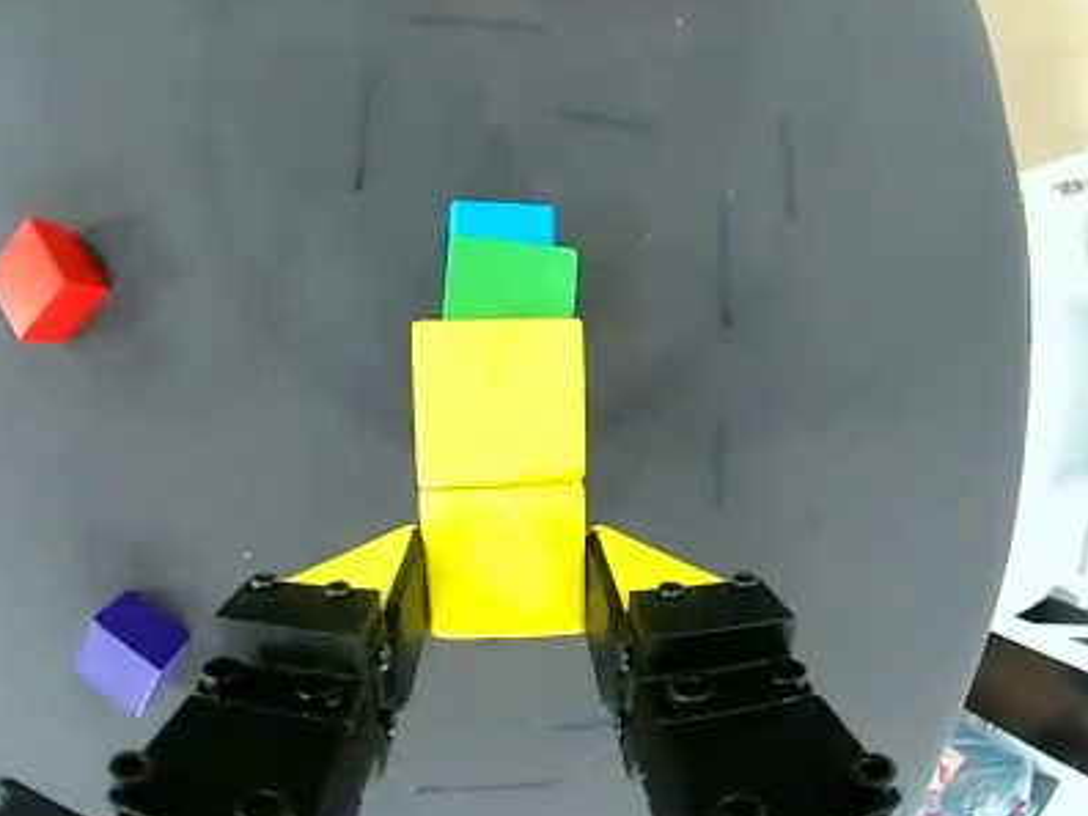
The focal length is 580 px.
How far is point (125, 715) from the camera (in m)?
0.158
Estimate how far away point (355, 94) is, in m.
0.185
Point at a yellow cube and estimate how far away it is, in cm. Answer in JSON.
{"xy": [498, 386], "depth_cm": 9.9}
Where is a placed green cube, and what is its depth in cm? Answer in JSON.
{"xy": [498, 281], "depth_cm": 13.3}
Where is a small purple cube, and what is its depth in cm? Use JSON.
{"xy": [133, 644], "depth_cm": 13.8}
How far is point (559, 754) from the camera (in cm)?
18.4
